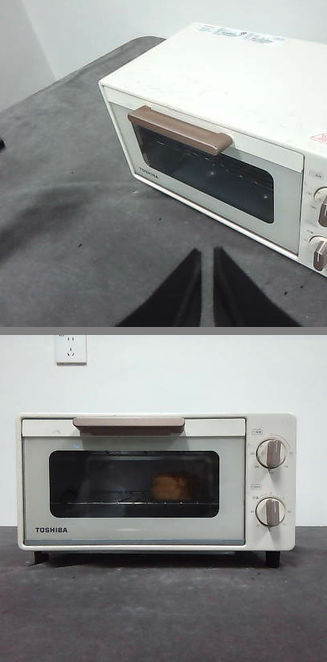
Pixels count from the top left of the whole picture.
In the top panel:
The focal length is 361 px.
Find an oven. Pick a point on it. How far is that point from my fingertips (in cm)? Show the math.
Where the fingertips would meet: pixel (208, 260), depth ≈ 12.3 cm
Oven: pixel (279, 86), depth ≈ 40.7 cm
Ahead = object depth − fingertip depth = 40.7 − 12.3 = 28.4 cm
Right of the fingertips ≈ 8.2 cm
Down from the fingertips ≈ -12.7 cm
Straight-line distance = √(ahead² + right² + down²) = √(28.4² + 8.2² + (-12.7)²) = 32.2 cm
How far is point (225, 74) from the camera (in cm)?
44.3
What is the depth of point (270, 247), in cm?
46.5
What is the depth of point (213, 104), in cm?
39.9
